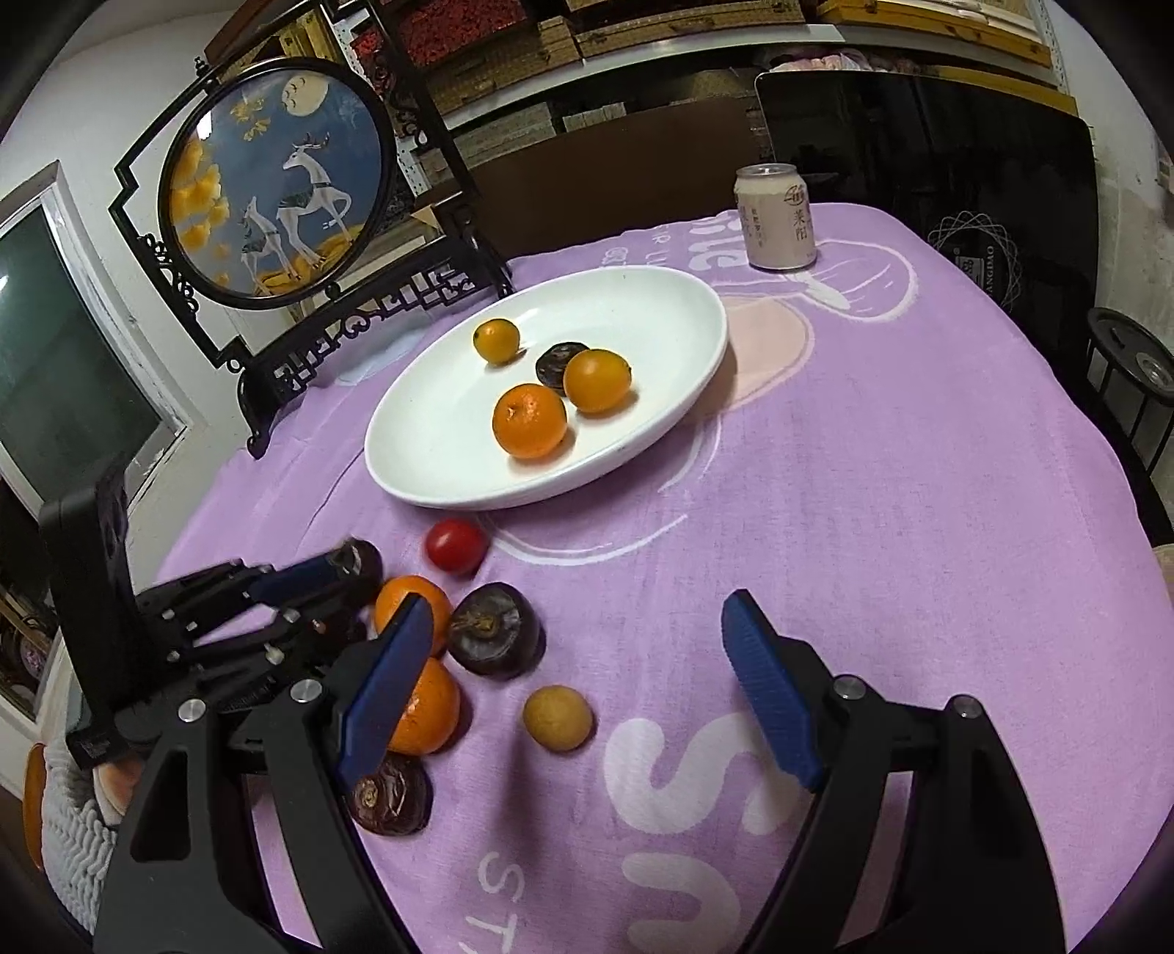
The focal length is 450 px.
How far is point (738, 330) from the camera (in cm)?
28.8
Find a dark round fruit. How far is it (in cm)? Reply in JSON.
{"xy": [495, 634], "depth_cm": 17.1}
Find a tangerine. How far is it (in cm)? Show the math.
Location: (527, 415)
Edges: (529, 383), (529, 459)
Span in the image = 459 - 383 = 76 px
Actual span ~ 4.0 cm
Distance from the camera = focal length * actual span / span in the image = 450 * 4.0 / 76 = 23.7 cm
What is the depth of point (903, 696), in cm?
11.2
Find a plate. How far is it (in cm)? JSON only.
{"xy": [430, 448], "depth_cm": 30.4}
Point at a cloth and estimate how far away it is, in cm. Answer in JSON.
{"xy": [882, 465], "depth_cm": 17.5}
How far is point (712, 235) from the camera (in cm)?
42.8
